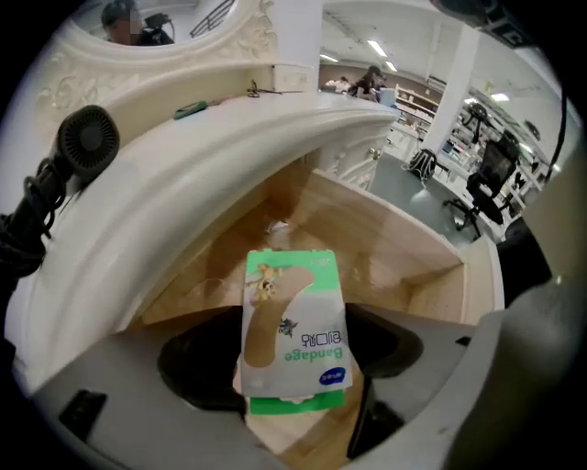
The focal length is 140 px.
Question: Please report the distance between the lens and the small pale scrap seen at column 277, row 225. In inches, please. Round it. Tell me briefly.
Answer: Close to 8 in.

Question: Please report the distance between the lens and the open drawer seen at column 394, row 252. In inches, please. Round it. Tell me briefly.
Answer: Close to 5 in.

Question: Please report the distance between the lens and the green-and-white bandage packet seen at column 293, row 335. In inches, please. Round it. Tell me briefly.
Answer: Close to 3 in.

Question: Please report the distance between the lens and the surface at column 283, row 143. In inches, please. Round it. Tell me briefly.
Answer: Close to 3 in.

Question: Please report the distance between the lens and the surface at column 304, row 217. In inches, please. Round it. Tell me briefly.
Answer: Close to 7 in.

